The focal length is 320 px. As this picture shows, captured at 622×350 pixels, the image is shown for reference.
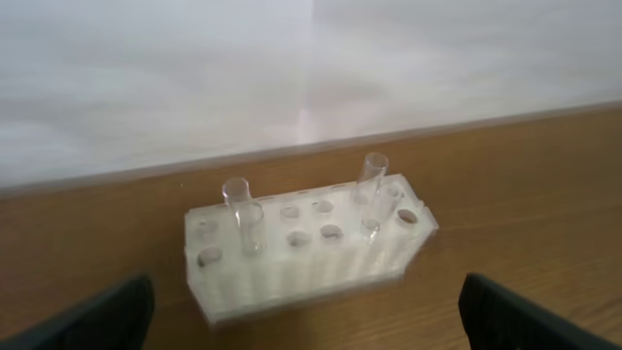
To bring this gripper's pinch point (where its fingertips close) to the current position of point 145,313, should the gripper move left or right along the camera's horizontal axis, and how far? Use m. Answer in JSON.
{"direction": "left", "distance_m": 0.048}

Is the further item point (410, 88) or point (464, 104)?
point (464, 104)

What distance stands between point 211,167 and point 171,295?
0.528 feet

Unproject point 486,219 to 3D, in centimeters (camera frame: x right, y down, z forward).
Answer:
(21.4, 5.1, 36.7)

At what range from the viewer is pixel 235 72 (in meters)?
0.317

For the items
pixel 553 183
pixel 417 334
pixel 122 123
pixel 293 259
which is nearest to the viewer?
pixel 293 259

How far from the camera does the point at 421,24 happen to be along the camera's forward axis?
1.101 ft

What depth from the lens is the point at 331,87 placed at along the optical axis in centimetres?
36.3

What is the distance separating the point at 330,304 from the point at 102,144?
0.943 ft

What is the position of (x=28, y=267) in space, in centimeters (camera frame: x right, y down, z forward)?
(-26.0, 8.7, 29.5)

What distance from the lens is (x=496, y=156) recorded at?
1.453 feet

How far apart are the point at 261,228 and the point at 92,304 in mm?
163

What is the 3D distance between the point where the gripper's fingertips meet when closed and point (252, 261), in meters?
0.132

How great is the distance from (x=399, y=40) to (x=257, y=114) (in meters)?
0.177

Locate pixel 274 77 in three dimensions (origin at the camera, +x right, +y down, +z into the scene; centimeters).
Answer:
(-3.1, -10.4, 33.3)

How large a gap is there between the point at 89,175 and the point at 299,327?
0.288 metres

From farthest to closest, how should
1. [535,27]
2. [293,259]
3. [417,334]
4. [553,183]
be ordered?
1. [553,183]
2. [535,27]
3. [417,334]
4. [293,259]

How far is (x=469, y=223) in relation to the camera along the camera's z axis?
362 mm

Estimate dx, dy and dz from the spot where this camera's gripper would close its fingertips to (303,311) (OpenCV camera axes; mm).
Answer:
(0, 87, 187)

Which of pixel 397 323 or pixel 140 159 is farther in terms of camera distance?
pixel 140 159

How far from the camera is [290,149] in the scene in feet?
1.350

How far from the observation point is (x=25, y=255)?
0.303 metres

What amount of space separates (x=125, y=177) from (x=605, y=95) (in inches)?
29.99

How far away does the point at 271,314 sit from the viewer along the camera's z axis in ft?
0.921

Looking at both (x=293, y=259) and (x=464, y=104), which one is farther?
(x=464, y=104)

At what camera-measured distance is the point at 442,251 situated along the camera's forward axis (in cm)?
33.5

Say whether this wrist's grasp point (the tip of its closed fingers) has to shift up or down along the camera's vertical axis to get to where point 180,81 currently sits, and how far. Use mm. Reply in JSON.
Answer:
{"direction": "up", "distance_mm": 128}
